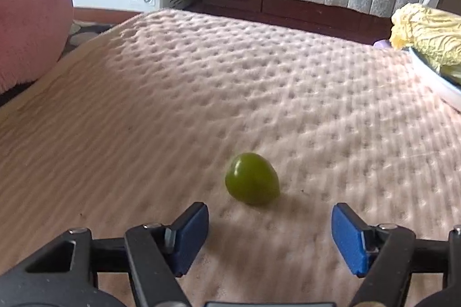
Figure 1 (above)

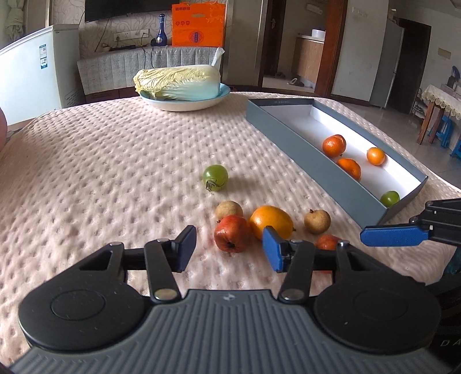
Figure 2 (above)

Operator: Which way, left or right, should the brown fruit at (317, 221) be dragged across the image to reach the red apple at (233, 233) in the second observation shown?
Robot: left
